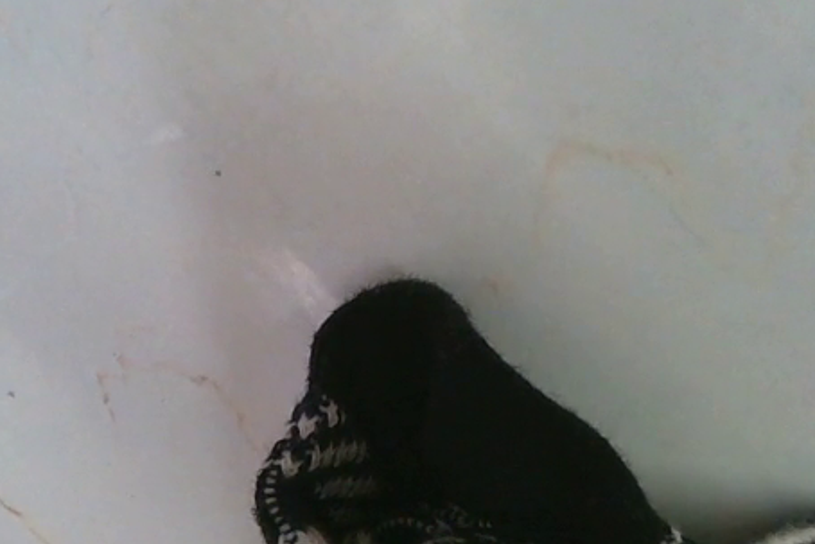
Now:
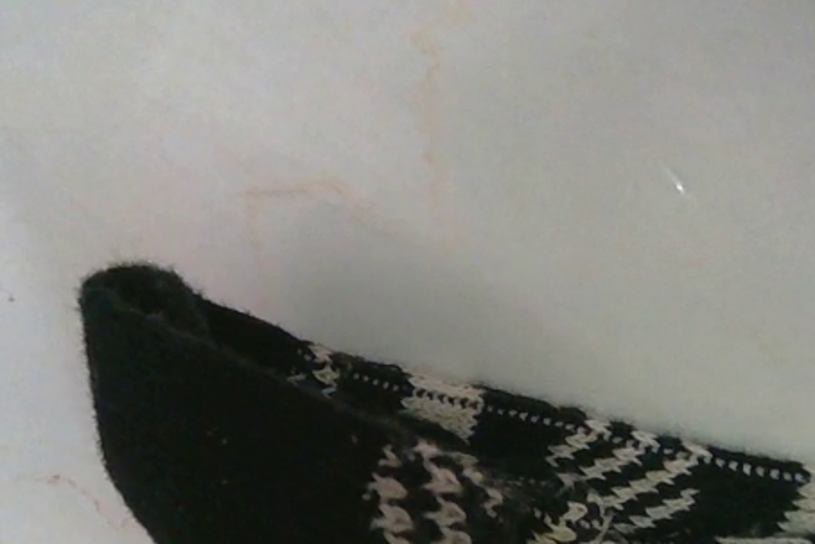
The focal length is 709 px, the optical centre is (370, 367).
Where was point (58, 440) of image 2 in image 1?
[220, 340]
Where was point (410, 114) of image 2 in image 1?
[797, 110]
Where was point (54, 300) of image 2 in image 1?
[271, 189]
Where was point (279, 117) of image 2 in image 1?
[634, 64]
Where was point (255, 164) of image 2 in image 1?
[581, 110]
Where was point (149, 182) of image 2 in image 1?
[441, 90]
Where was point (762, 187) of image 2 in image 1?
out of view
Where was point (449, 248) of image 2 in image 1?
[769, 274]
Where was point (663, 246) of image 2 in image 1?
out of view
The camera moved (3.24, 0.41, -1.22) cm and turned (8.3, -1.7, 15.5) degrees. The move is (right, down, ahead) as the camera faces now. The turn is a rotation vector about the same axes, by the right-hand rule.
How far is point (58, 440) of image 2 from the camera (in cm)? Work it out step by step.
Match in image 1: (220, 340)
Lens distortion: small
Without the rotation = (220, 340) rotated by (-8.3, 1.7, -15.5) degrees = (252, 480)
Disparity in x = 252 - 58 = 194 px
Pixels from centre = 252 - 370 = -118 px
Depth = (focal length * move right - pixels from centre * move ahead) / disparity = (709 * 3.24 - (-118) * (-1.22)) / 194 = (2297.16 - 143.96) / 194 = 2153.2 / 194 = 11.1 cm
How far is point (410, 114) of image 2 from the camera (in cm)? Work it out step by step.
Match in image 1: (797, 110)
Lens distortion: small
Without the rotation = (797, 110) rotated by (-8.3, 1.7, -15.5) degrees = (735, 115)
Disparity in x = 735 - 410 = 325 px
Pixels from centre = 735 - 370 = 365 px
Depth = (focal length * move right - pixels from centre * move ahead) / disparity = (709 * 3.24 - 365 * (-1.22)) / 325 = (2297.16 - (-445.3)) / 325 = 2742.46 / 325 = 8.4 cm
